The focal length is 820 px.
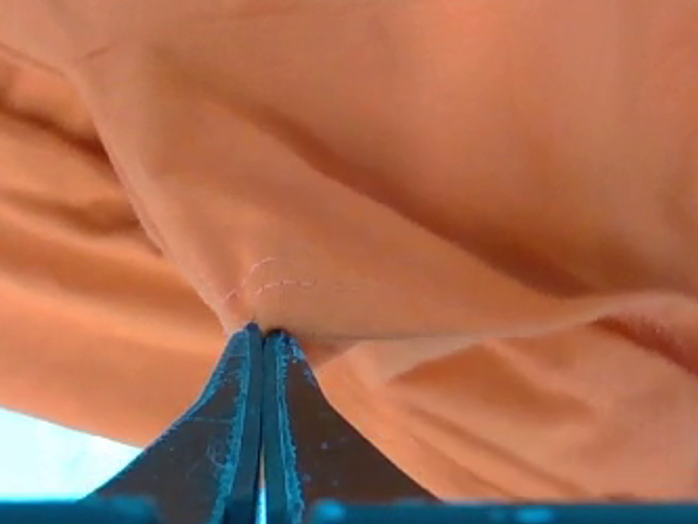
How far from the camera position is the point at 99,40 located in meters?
0.22

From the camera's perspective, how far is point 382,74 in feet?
0.70

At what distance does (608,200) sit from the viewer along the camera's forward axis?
8.52 inches

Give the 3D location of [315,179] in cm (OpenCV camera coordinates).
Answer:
(-0.9, -2.2, 21.5)

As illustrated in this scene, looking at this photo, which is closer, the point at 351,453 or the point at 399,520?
the point at 399,520

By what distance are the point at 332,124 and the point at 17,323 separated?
113 mm

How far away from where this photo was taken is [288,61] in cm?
21.5

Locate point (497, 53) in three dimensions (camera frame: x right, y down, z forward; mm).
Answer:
(37, -53, 209)

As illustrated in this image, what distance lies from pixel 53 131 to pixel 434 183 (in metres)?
0.11

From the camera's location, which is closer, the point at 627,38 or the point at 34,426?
the point at 627,38

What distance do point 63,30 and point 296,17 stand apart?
6.5cm

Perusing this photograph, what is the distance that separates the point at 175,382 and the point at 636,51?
15.5 centimetres

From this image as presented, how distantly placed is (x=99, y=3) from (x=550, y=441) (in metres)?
0.17

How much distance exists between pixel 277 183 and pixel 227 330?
0.04m

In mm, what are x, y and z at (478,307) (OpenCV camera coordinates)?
(33, 11, 215)

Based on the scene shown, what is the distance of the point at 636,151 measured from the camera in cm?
21.3

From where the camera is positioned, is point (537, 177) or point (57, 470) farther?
point (57, 470)

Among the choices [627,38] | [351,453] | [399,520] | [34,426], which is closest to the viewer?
[399,520]

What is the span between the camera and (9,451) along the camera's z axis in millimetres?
251

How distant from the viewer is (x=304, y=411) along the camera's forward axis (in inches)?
4.10

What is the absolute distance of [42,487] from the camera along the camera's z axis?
253mm

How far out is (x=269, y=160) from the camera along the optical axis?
214 millimetres

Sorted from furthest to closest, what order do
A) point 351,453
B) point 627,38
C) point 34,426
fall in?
1. point 34,426
2. point 627,38
3. point 351,453
